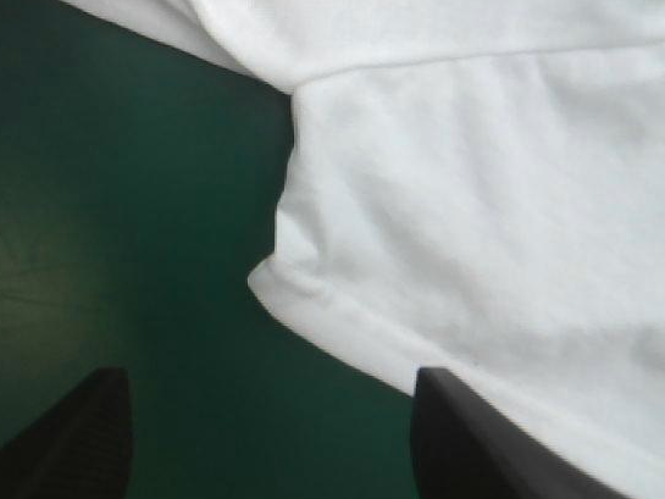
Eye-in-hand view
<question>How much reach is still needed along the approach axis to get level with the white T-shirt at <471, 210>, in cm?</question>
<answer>~8.7 cm.</answer>
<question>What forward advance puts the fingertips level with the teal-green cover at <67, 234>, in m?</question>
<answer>~0.088 m.</answer>
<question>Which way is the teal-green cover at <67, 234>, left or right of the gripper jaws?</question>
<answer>Left.</answer>
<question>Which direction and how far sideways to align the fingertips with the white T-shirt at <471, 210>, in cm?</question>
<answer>6.5 cm to the right.</answer>
